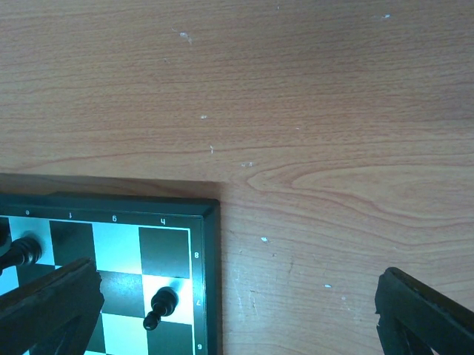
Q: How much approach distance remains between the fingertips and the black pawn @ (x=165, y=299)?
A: 5.3 cm.
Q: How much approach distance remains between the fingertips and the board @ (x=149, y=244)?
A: 6.8 cm.
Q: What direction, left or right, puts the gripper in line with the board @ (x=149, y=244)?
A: Left.
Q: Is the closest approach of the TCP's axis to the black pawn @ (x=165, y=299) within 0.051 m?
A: No.
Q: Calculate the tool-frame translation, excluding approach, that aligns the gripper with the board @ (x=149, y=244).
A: 5.6 cm left, 4.1 cm down.
